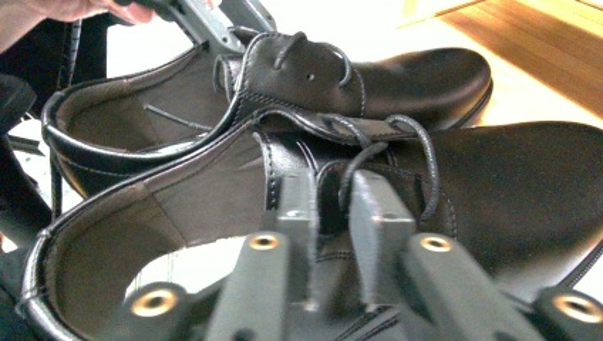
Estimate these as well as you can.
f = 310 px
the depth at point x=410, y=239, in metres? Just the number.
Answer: 0.069
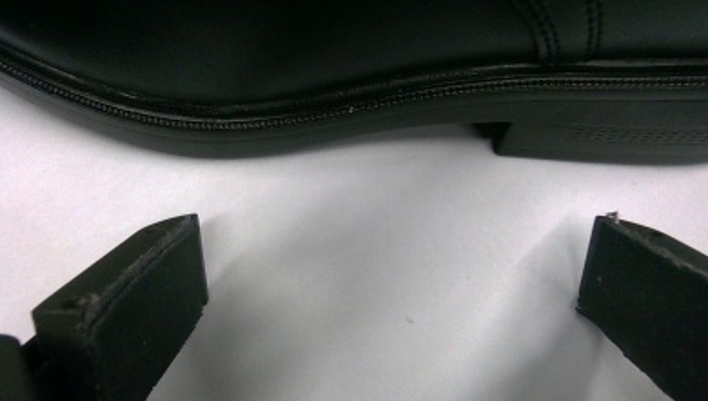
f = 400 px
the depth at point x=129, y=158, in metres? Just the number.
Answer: 0.127
